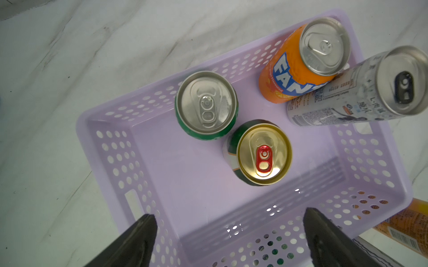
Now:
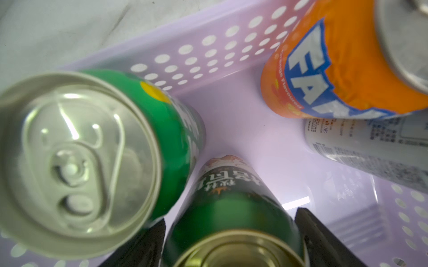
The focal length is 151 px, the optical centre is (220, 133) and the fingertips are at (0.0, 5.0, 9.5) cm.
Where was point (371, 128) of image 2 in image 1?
[314, 97]
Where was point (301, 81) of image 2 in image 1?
[280, 76]
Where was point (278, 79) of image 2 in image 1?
[269, 78]
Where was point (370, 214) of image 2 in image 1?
[333, 164]
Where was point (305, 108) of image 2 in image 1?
[284, 90]
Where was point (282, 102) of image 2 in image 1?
[272, 90]
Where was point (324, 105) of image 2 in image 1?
[291, 86]
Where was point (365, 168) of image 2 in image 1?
[316, 119]
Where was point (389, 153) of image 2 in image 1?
[321, 105]
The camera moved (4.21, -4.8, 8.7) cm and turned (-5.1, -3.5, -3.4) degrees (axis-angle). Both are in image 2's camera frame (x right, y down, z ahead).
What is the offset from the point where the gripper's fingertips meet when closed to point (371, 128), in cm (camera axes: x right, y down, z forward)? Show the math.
Same point in image 1: (314, 97)
Lens distortion: small, but non-square pixels can throw off triangulation
Depth by eye ≈ 8.8 cm
Right of the camera = (x - centre x) * depth / focal length = (371 - 220) * 8.8 / 151 = 8.8 cm
Down from the camera = (y - centre y) * depth / focal length = (128 - 133) * 8.8 / 151 = -0.3 cm
From the fingertips = (right, down, depth) - fingertips = (8.8, -0.3, 8.8) - (0.0, 5.0, 9.5) = (8.8, -5.3, -0.7) cm
Between the fingers? no
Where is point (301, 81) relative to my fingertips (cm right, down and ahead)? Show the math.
Same point in image 1: (280, 76)
Lens distortion: small, but non-square pixels can throw off triangulation
Depth by eye ≈ 7.9 cm
Right of the camera = (x - centre x) * depth / focal length = (301 - 220) * 7.9 / 151 = 4.2 cm
Down from the camera = (y - centre y) * depth / focal length = (81 - 133) * 7.9 / 151 = -2.7 cm
From the fingertips = (right, down, depth) - fingertips = (4.2, -2.7, 7.9) - (0.0, 5.0, 9.5) = (4.2, -7.7, -1.6) cm
Between the fingers? no
